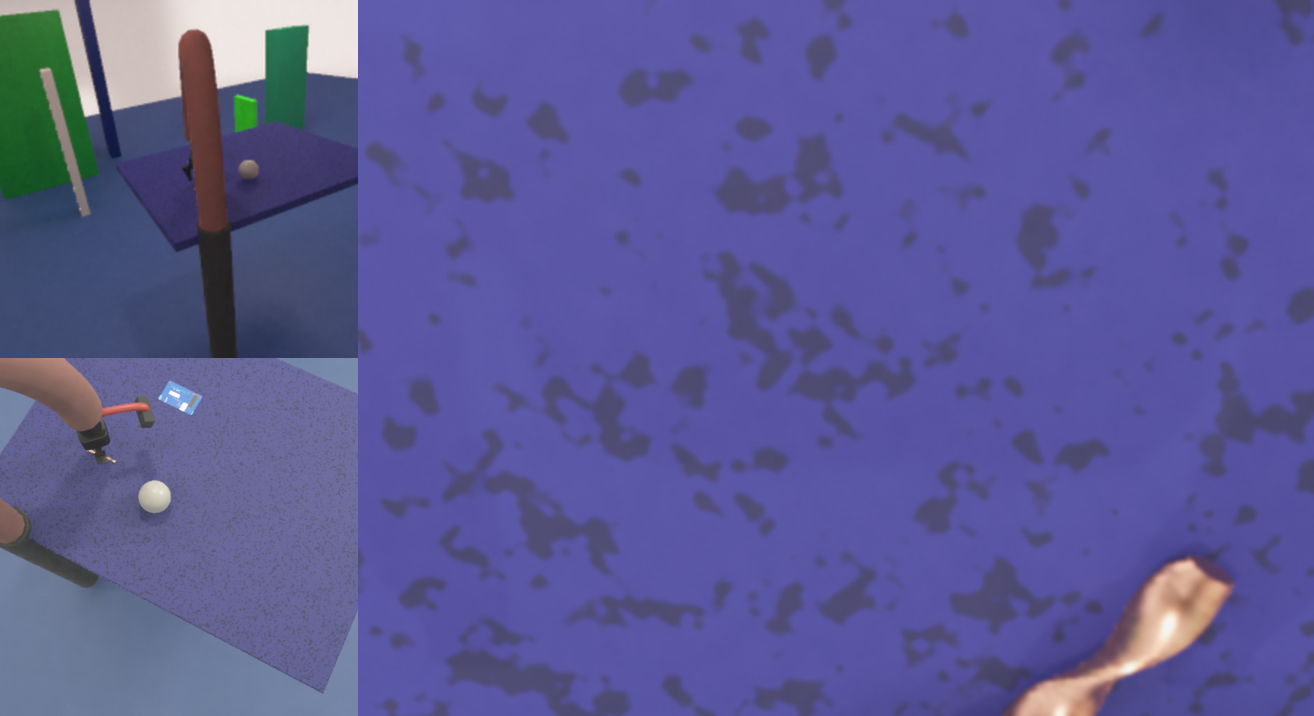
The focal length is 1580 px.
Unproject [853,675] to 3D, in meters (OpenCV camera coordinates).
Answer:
(0.002, 0.030, 0.150)

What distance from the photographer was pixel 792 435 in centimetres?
14.0

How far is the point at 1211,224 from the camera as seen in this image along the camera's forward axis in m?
0.128

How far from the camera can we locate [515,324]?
138mm

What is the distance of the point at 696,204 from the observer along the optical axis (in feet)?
0.432

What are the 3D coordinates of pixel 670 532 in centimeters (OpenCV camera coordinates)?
(-1.5, 1.6, 14.5)

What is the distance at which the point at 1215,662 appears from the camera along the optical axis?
0.146 m

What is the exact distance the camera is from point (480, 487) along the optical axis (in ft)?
0.475

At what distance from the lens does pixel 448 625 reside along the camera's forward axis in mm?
151

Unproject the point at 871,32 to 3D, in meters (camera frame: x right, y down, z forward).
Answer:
(0.003, -0.026, 0.124)

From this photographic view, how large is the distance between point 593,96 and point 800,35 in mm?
17

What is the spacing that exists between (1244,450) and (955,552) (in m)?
0.028

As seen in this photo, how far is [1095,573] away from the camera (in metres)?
0.143

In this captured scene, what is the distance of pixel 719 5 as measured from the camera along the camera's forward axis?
0.125 m

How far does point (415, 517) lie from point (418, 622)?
0.011 meters
